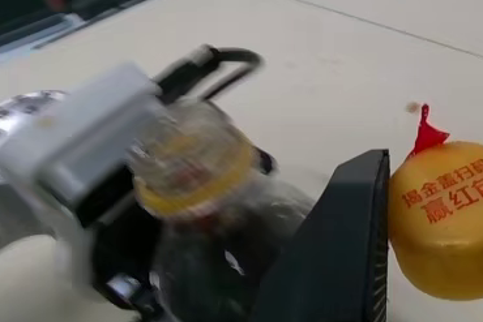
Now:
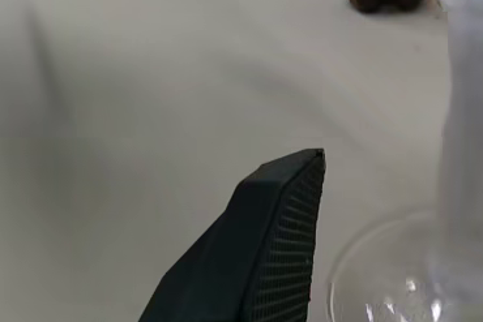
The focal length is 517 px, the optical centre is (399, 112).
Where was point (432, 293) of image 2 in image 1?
hidden
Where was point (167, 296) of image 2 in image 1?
on the gripper
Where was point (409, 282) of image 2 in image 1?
hidden
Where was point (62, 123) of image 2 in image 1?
hidden
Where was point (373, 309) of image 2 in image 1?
hidden
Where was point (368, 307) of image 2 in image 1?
hidden
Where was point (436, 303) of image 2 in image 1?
hidden
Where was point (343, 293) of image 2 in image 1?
hidden
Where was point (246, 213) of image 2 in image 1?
on the gripper
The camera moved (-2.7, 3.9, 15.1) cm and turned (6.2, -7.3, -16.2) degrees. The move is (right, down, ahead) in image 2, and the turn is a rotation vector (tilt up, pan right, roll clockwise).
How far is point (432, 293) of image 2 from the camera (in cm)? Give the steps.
Same point in image 1: hidden, so can't triangulate
Depth: about 15.6 cm
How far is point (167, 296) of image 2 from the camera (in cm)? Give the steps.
Same point in image 1: it moves with the camera, so can't triangulate
Depth: about 6.0 cm
